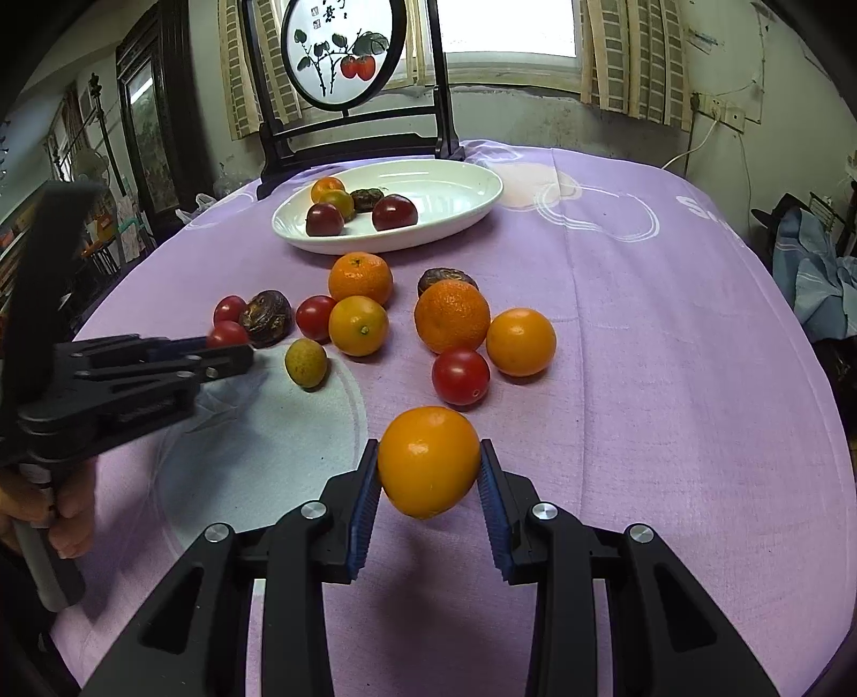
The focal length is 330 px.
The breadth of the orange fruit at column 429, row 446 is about 3 cm.
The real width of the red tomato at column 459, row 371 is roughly 3 cm.
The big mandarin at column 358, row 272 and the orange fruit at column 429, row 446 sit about 15 cm from each other.
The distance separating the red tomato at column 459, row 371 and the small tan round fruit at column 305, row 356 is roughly 9 cm.
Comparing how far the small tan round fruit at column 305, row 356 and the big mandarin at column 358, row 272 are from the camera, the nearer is the small tan round fruit.
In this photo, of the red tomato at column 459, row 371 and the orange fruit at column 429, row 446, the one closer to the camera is the orange fruit.
